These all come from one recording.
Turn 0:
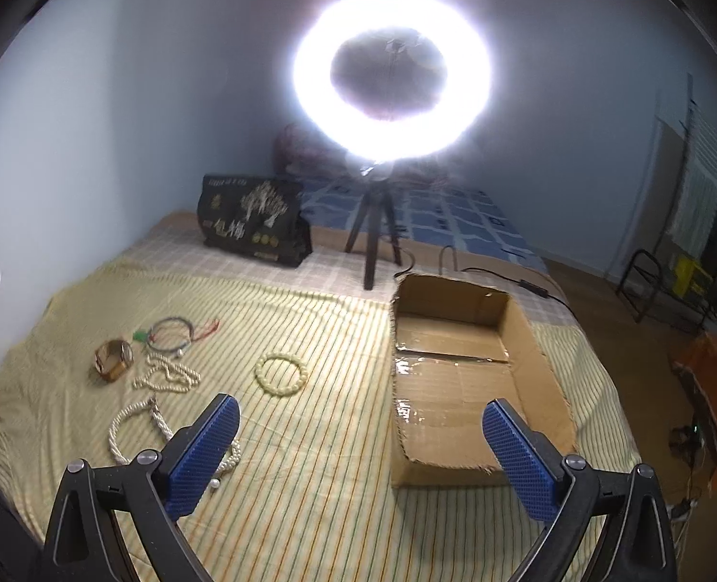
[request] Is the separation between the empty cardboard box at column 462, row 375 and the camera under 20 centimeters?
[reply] No.
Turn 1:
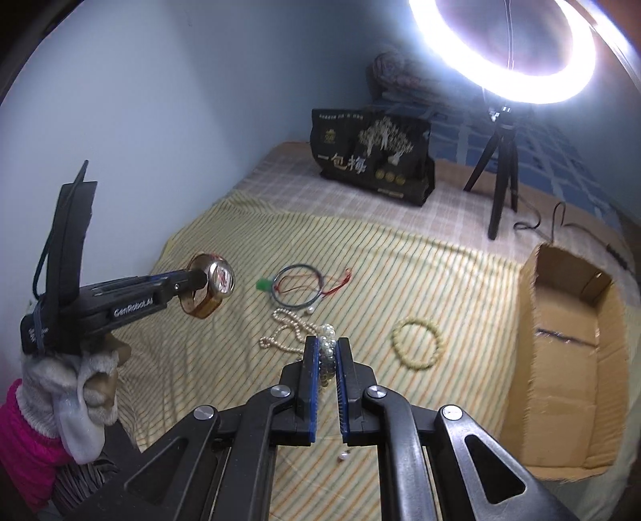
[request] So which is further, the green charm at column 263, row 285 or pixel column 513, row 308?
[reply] The green charm at column 263, row 285 is the farther one.
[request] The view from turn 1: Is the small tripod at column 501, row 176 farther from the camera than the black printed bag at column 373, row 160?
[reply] No.
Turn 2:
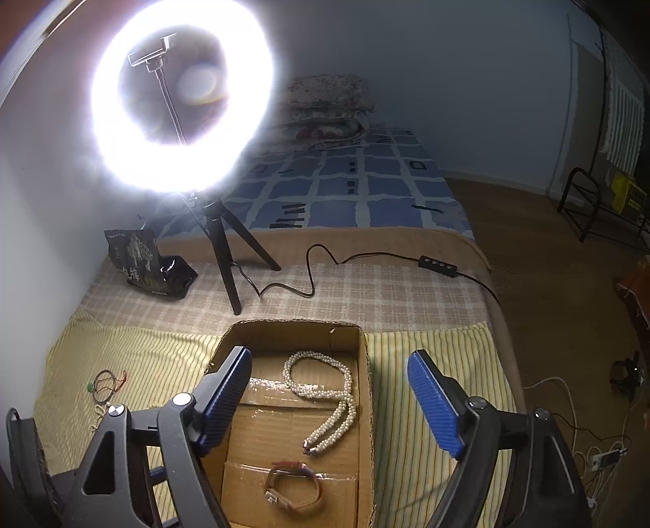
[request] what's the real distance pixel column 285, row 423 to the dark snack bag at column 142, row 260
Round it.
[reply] Roughly 39 centimeters in a straight line.
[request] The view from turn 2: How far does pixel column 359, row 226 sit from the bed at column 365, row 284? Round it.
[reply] Just about 18 centimeters.
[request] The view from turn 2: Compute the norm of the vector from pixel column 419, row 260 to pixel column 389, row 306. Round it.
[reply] Looks like 12 centimeters.
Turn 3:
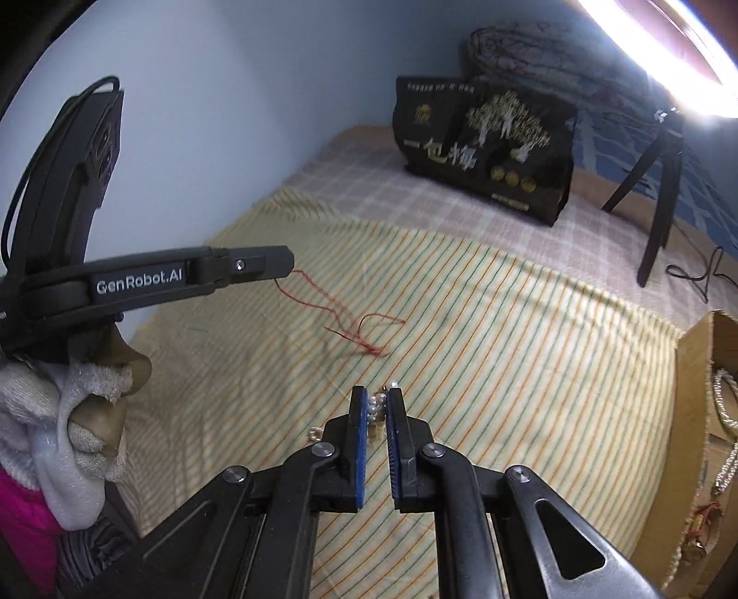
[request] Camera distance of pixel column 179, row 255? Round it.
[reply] Roughly 8 centimeters from the viewpoint.
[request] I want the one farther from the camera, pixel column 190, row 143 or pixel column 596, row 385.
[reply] My answer is pixel column 190, row 143.
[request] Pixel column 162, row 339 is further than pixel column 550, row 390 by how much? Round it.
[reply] 12 centimeters, approximately.
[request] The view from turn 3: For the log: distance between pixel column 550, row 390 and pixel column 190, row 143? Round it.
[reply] They're about 50 centimeters apart.
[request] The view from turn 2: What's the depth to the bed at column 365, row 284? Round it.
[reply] 40 centimeters.
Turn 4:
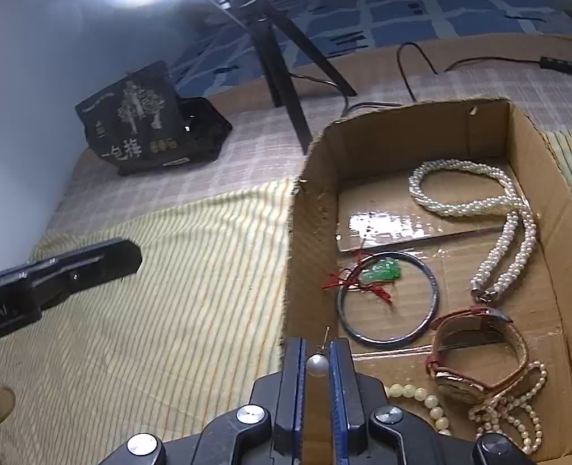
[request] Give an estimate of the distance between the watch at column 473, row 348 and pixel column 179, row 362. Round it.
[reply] 23 centimeters
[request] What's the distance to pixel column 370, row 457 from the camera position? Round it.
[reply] 6 centimeters or so.
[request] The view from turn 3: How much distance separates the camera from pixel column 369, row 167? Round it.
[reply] That's 40 centimeters.
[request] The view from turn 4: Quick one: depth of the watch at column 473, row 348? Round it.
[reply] Approximately 18 centimeters.
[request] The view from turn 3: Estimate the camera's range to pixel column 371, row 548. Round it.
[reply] Estimated at 15 centimeters.
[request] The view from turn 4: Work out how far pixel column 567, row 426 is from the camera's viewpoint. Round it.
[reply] About 13 centimeters.
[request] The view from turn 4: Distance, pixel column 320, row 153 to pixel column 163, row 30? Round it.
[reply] 96 centimeters
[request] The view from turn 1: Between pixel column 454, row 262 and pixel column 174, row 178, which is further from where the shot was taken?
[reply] My answer is pixel column 174, row 178.
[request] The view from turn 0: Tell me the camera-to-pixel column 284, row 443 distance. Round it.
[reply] I'd say 24 centimeters.
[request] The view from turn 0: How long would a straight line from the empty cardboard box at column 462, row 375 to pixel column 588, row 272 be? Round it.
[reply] Roughly 203 centimeters.
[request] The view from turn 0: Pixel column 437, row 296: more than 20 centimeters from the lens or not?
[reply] Yes.
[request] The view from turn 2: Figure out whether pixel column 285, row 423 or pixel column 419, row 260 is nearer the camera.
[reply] Pixel column 285, row 423, by the look of it.
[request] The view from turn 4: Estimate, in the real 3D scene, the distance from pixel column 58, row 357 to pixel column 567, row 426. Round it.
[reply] About 50 centimeters, straight-line.
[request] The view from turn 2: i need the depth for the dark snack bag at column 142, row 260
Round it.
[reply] Roughly 38 centimeters from the viewpoint.
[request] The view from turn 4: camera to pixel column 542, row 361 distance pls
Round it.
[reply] Pixel column 542, row 361 sits about 16 centimeters away.
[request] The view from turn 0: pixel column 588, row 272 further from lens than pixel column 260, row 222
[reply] Yes.
